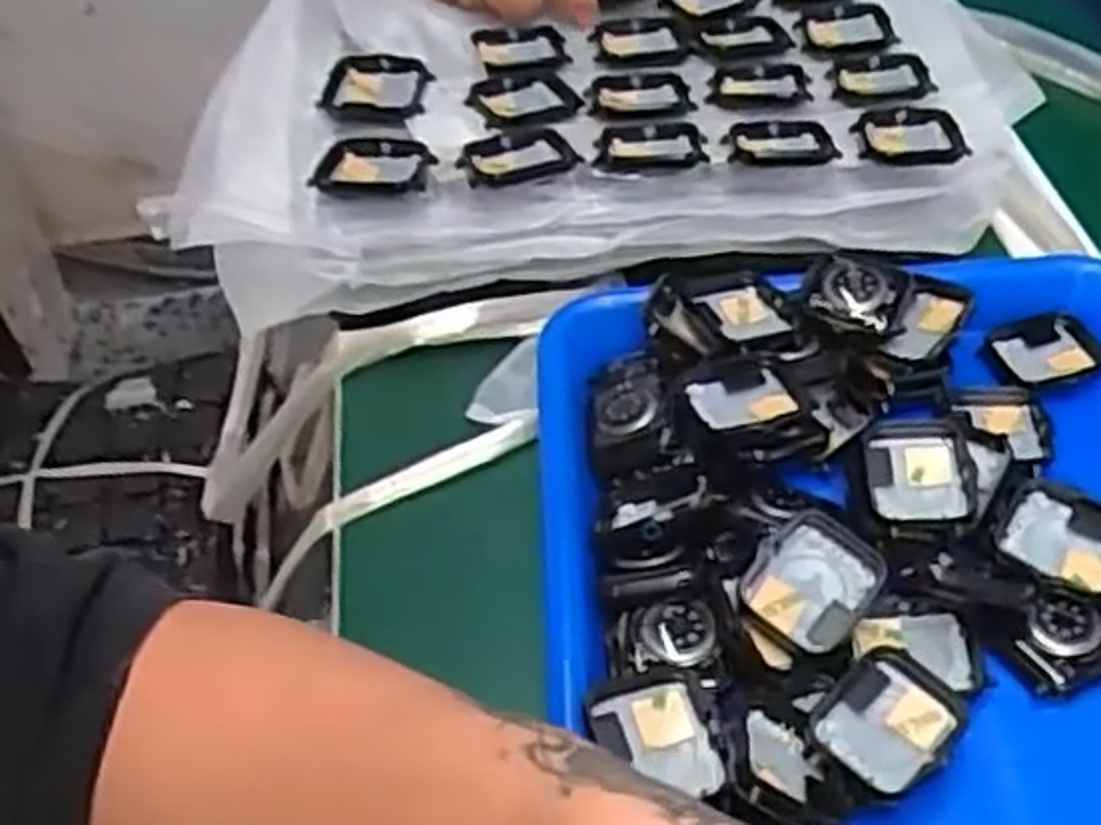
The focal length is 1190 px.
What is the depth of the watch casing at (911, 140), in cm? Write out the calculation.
Opposite edges: (860, 141), (962, 135)
Real size ≈ 4.6 cm
Size in pixels = √((962 - 860)² + (141 - 135)²) = 102 px
Depth = focal length × real size / size in pixels = 1190 × 4.6 / 102 = 53.7 cm
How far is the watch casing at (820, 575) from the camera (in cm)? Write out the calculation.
Opposite edges: (850, 530), (772, 630)
Real size ≈ 4.1 cm
Size in pixels = √((850 - 772)² + (630 - 530)²) = 127 px
Depth = focal length × real size / size in pixels = 1190 × 4.1 / 127 = 38.4 cm
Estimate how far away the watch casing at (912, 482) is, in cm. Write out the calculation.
Opposite edges: (861, 476), (976, 476)
Real size ≈ 4.1 cm
Size in pixels = 976 - 861 = 115 px
Depth = focal length × real size / size in pixels = 1190 × 4.1 / 115 = 42.4 cm
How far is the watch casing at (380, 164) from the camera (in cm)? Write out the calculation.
Opposite edges: (318, 164), (435, 164)
Real size ≈ 5.0 cm
Size in pixels = 435 - 318 = 117 px
Depth = focal length × real size / size in pixels = 1190 × 5.0 / 117 = 50.9 cm
